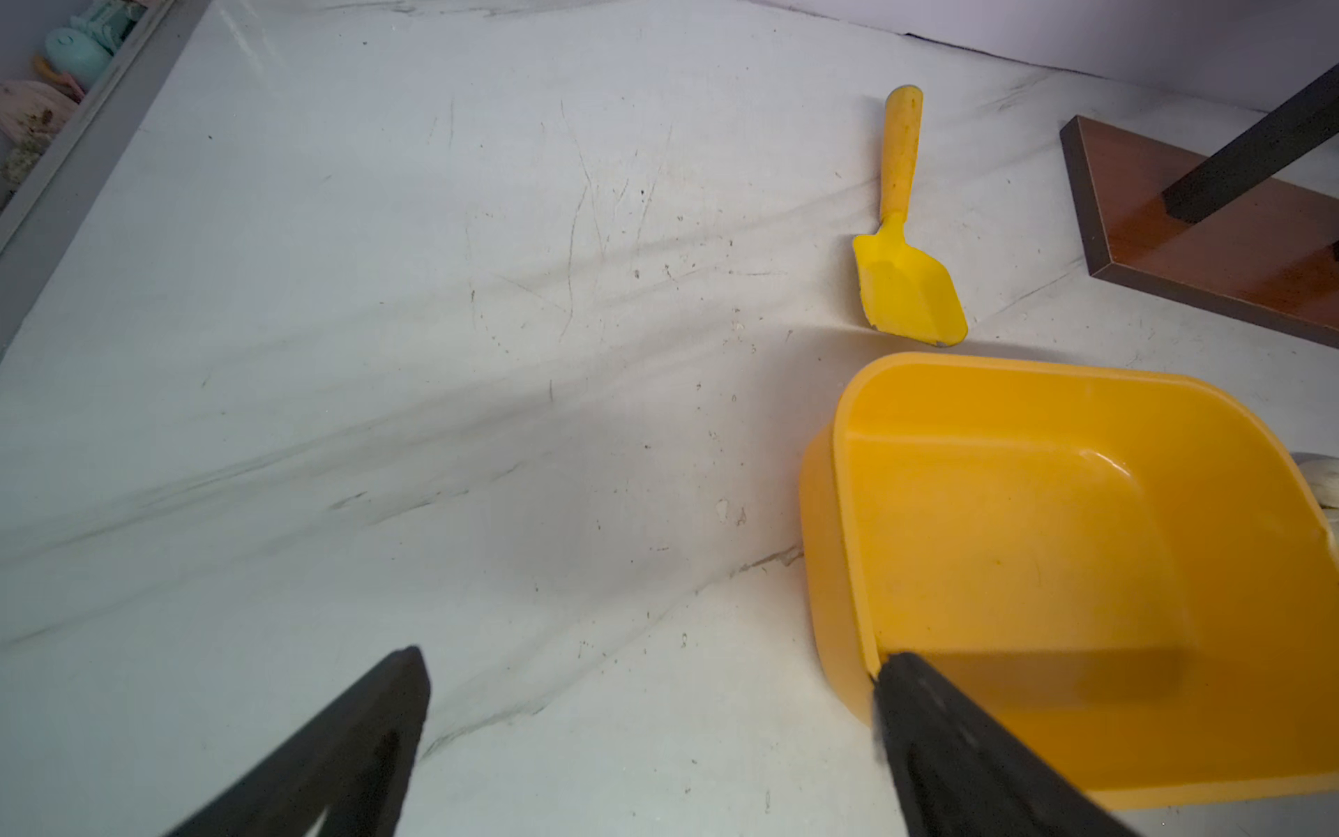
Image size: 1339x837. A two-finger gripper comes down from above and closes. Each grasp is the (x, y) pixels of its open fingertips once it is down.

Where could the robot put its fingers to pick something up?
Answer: [[863, 216], [914, 230]]

